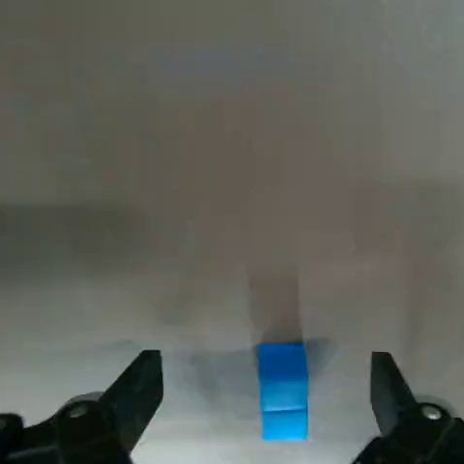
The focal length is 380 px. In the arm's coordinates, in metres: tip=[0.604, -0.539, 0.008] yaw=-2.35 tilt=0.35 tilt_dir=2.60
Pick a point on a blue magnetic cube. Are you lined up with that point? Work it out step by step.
Blue magnetic cube: at (283, 372)
Going straight down, the gripper lands at: (268, 358)
Error right in the image ≈ 0.006 m
Error up in the image ≈ -0.002 m
Image right, in the arm's axes = (cos(yaw), sin(yaw)) = (cos(-2.35), sin(-2.35)) = (-0.703, -0.711)
Image up, in the arm's axes = (-sin(yaw), cos(yaw)) = (0.711, -0.703)
Move = error right · image right + error up · image up = 0.006 · (-0.703, -0.711) + (-0.002) · (0.711, -0.703) = (-0.006, -0.003) m
New position = tip + move = (0.604, -0.539) + (-0.006, -0.003) = (0.598, -0.542) m
Length of the move = √((-0.006)² + (-0.003)²) = 0.007 m
Lined up (within 0.02 m)? 0.007 < 0.02, so yes
